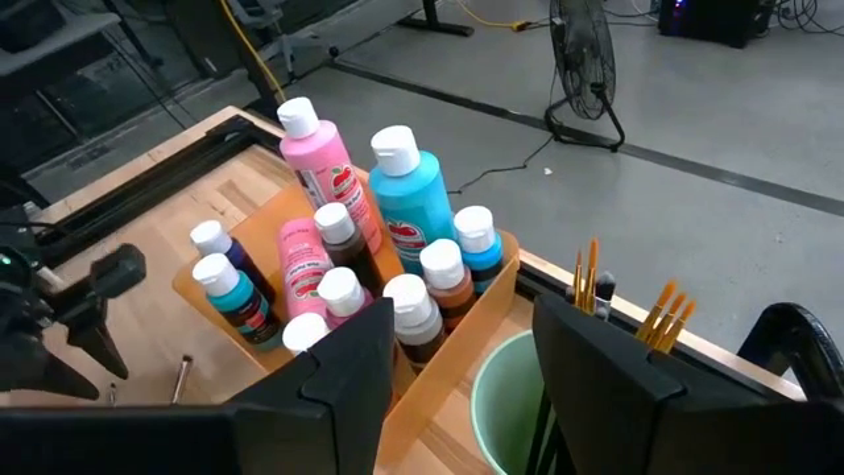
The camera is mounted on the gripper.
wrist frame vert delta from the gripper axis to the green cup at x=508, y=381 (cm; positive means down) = 9.4
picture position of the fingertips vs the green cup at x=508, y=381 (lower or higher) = higher
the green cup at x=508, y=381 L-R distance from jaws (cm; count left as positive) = -3.0
